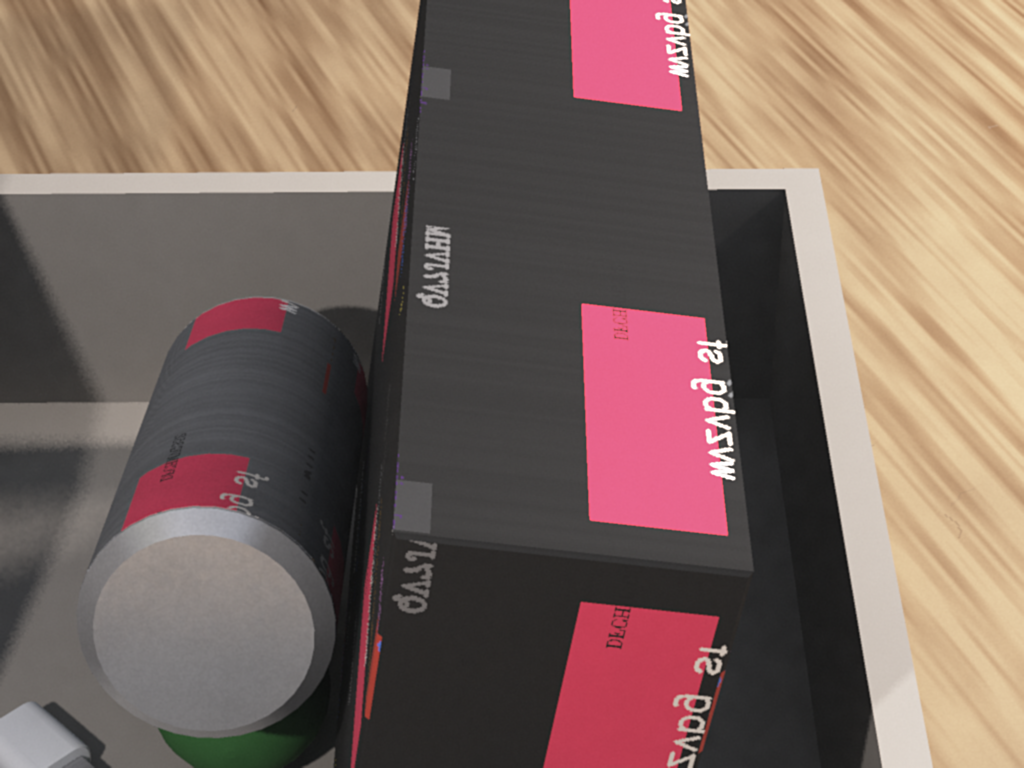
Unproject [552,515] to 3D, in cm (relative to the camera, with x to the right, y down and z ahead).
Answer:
(0.7, 2.2, 37.7)

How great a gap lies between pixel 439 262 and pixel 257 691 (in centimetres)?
10.3

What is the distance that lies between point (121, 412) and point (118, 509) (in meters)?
0.183

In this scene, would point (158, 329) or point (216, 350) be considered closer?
point (216, 350)

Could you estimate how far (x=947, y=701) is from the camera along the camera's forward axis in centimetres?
57.0

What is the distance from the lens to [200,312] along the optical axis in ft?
2.108

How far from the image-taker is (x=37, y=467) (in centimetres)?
64.0

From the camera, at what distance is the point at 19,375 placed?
657mm

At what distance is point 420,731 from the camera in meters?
0.395

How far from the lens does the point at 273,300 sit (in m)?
0.574

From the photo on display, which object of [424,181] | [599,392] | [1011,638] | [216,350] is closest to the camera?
[599,392]

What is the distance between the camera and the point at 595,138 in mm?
471

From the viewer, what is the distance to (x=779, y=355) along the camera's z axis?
634mm

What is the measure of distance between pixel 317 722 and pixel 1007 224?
1.030 feet

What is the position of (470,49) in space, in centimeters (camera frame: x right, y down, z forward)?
(-0.9, -7.2, 49.2)

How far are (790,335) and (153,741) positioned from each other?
196mm

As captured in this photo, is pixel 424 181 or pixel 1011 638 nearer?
pixel 424 181
